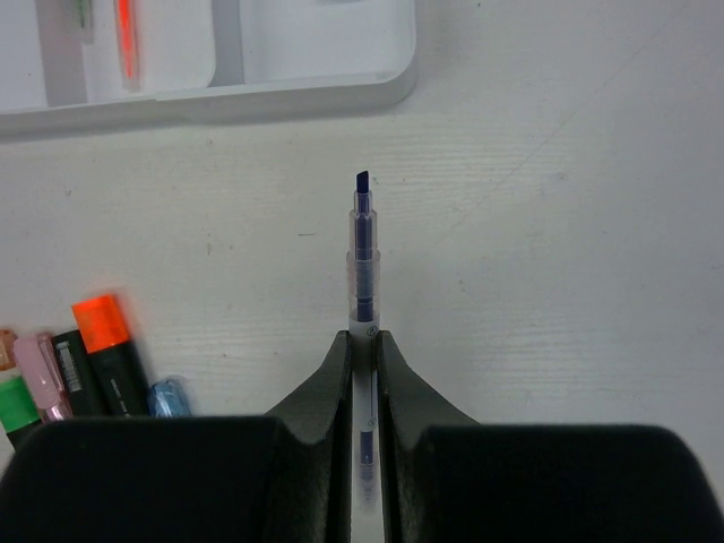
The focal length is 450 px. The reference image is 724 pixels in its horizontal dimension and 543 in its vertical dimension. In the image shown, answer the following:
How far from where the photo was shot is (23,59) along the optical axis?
0.246 meters

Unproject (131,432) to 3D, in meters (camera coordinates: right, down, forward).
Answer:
(-0.018, 0.012, 0.034)

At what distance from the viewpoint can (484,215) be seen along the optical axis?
25.6cm

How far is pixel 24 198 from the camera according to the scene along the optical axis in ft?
0.945

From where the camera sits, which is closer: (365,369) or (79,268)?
(365,369)

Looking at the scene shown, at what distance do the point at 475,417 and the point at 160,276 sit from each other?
21.7 centimetres

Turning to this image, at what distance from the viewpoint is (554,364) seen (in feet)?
0.853

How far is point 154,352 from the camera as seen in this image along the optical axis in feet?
0.946

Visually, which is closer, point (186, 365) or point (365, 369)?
point (365, 369)

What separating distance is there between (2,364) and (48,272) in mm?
67

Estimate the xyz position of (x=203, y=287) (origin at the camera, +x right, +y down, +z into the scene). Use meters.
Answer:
(-0.106, 0.006, 0.280)

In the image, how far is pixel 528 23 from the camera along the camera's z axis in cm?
24.3

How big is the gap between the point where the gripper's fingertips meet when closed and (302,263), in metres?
0.131

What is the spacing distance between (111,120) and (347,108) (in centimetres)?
14.3

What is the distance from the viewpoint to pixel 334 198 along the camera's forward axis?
26.5cm

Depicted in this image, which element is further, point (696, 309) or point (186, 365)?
point (186, 365)

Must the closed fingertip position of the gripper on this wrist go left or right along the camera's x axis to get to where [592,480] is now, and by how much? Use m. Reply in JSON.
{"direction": "right", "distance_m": 0.017}

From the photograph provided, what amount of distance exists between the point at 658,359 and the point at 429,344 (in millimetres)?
131

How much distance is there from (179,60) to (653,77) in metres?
0.270

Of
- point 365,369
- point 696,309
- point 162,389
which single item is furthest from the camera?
point 162,389

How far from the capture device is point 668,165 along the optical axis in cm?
24.2

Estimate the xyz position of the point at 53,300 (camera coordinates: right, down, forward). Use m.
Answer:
(-0.211, 0.015, 0.293)

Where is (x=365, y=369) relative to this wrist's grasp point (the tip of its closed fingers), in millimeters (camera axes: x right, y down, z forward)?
(0, 11, -7)

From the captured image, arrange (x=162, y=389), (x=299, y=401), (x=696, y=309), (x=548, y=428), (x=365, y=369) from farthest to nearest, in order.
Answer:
(x=162, y=389), (x=696, y=309), (x=365, y=369), (x=299, y=401), (x=548, y=428)

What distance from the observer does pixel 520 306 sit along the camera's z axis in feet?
0.849

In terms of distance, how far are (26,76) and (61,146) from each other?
4.6 cm

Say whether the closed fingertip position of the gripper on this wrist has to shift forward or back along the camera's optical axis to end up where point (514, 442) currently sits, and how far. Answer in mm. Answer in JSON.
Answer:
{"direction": "back", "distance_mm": 116}
